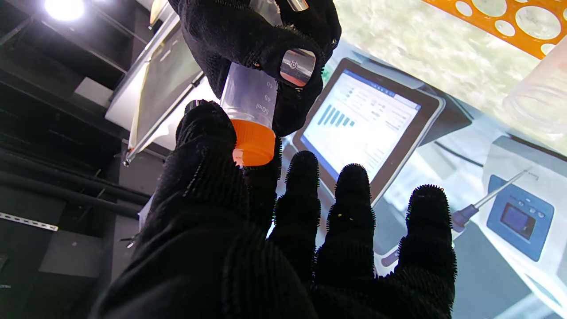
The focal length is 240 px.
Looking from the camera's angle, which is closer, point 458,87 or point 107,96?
point 458,87

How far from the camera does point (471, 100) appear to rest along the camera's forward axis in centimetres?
43.4

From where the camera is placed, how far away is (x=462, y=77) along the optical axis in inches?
15.79

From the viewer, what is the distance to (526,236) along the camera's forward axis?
42.7cm

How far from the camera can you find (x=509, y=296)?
408 millimetres

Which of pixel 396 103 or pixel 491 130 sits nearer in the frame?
pixel 491 130

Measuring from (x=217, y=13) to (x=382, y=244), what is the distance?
58.1cm

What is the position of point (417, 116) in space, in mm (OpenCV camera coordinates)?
(366, -114, 648)

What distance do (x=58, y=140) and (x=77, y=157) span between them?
0.297 meters

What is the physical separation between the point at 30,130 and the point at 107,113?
790 mm

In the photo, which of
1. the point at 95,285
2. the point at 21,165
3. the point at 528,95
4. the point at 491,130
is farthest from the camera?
the point at 21,165

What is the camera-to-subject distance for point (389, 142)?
661mm

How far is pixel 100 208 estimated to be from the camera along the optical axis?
2.303 metres

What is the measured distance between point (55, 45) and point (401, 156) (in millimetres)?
4523

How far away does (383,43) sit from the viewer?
0.547 meters

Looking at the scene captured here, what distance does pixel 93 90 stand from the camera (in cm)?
321.3

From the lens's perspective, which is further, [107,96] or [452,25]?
[107,96]

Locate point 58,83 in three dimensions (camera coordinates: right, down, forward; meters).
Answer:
(-2.796, -0.941, 2.993)

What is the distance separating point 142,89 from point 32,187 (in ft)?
4.061

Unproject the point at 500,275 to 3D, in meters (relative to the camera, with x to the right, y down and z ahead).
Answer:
(0.393, 0.210, 0.426)

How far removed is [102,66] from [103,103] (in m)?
0.692

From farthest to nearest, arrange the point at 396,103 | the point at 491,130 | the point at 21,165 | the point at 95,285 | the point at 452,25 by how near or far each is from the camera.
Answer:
1. the point at 21,165
2. the point at 95,285
3. the point at 396,103
4. the point at 491,130
5. the point at 452,25

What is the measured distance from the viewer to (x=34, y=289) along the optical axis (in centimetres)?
162.1
